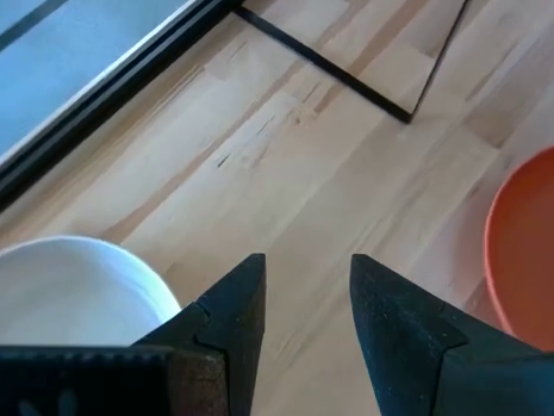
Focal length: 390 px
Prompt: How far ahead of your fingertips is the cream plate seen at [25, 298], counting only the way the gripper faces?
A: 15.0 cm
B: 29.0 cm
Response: A

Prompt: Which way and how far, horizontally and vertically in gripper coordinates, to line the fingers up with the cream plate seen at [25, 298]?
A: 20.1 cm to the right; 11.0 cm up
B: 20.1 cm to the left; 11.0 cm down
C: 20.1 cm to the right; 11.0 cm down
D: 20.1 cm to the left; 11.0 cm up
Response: B

